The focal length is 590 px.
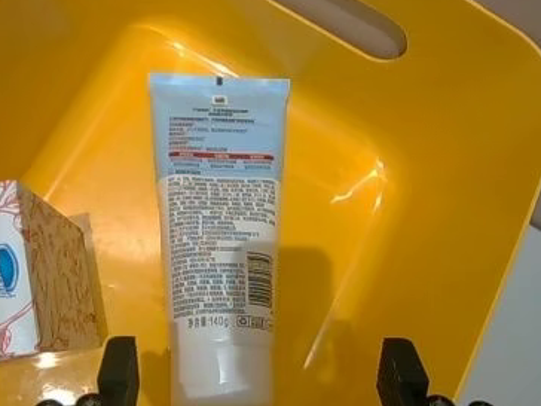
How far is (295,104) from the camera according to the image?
1.101ft

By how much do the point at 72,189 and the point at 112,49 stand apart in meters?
0.079

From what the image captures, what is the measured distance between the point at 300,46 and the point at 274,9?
0.025 metres

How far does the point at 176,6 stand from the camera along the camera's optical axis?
312 mm

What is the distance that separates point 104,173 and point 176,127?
0.231ft

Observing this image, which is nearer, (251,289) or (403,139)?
(251,289)

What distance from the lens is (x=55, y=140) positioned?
29.6 cm

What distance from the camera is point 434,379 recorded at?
0.712ft

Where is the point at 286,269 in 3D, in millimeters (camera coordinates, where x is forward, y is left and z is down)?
(317, -8, 36)

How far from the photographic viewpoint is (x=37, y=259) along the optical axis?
203 millimetres

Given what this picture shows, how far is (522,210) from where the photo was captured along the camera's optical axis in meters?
0.228

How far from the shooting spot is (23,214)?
19.7 centimetres

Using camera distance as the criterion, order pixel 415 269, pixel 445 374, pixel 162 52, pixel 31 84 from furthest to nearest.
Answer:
1. pixel 162 52
2. pixel 415 269
3. pixel 31 84
4. pixel 445 374

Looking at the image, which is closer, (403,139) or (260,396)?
(260,396)

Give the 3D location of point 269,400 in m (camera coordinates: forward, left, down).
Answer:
(0.259, 0.000, 0.089)

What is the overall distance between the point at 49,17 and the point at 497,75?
0.187m

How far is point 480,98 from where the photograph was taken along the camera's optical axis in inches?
10.60

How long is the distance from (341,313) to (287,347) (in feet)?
0.112

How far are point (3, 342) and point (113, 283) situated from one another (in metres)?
0.114

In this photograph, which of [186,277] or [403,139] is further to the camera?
[403,139]

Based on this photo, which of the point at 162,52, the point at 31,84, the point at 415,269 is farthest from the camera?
the point at 162,52

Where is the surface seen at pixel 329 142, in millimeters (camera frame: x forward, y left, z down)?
(338, -33, -34)

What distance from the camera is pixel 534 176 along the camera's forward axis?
9.12 inches
